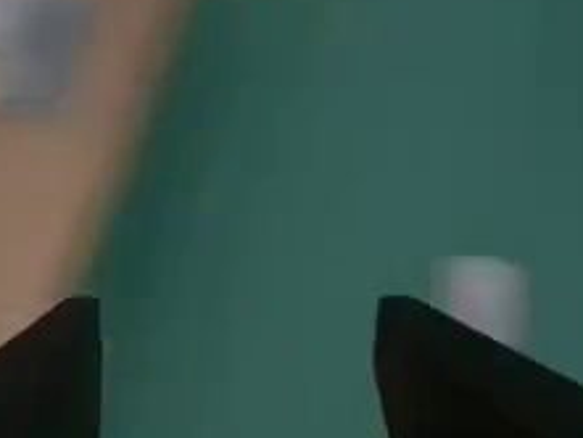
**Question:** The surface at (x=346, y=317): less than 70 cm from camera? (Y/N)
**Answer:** Y

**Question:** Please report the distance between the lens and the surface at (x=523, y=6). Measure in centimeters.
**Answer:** ~44.2 cm

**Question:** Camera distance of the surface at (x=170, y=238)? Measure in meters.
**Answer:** ~0.412 m

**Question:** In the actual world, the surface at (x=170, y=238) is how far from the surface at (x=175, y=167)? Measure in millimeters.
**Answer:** ~36 mm

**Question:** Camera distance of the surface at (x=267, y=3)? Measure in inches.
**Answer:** ~17.4 in

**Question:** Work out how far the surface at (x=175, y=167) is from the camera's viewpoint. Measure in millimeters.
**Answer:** ~421 mm

